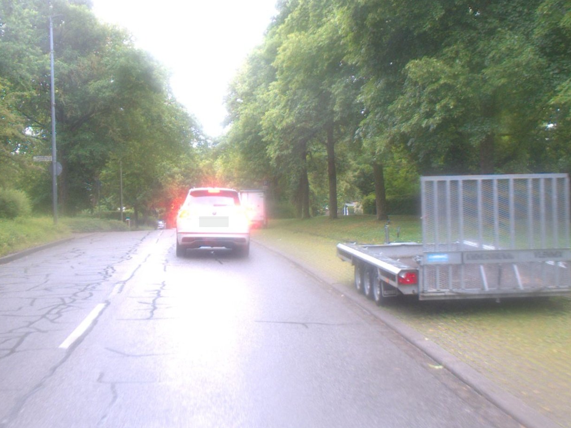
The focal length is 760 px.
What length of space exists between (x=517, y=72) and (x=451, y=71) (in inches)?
61.8

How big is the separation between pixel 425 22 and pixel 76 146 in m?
30.3

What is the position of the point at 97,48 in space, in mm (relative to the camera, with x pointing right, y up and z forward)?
(-11512, 9706, 45540)

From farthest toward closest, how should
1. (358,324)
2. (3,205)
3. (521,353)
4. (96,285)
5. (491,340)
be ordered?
(3,205)
(96,285)
(358,324)
(491,340)
(521,353)

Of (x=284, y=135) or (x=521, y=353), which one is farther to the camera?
(x=284, y=135)

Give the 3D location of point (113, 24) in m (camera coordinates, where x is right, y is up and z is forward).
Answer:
(-10.64, 11.18, 46.00)

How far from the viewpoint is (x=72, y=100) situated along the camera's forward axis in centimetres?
4428

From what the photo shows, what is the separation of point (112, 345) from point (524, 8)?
55.2 ft

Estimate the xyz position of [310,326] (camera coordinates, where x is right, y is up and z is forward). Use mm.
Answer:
(280, -1222, 8673)

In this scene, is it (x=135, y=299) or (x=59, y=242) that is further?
(x=59, y=242)

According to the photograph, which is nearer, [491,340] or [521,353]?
[521,353]

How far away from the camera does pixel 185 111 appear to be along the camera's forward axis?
50377 millimetres

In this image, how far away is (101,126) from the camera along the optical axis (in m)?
46.8

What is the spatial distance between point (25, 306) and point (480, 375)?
21.2ft

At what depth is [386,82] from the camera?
21652mm

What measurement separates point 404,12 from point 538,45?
11.5 feet

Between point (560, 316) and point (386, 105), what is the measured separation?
13.3 metres

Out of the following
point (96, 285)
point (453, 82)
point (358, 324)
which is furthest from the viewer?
point (453, 82)

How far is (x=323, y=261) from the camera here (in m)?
16.8

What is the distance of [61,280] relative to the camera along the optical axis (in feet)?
44.8

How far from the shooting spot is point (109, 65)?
42885mm

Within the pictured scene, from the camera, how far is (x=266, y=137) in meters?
28.0

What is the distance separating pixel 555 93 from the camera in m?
19.5
